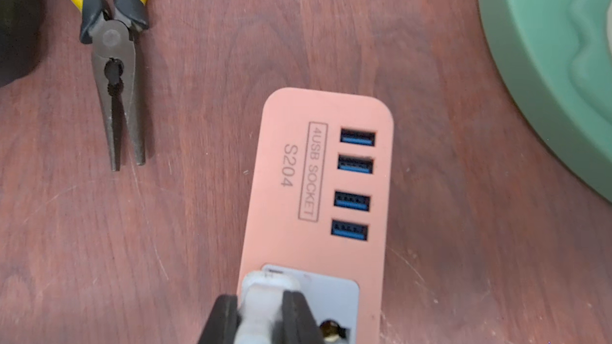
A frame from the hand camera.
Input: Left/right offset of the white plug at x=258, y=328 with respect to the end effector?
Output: 0.002 m to the left.
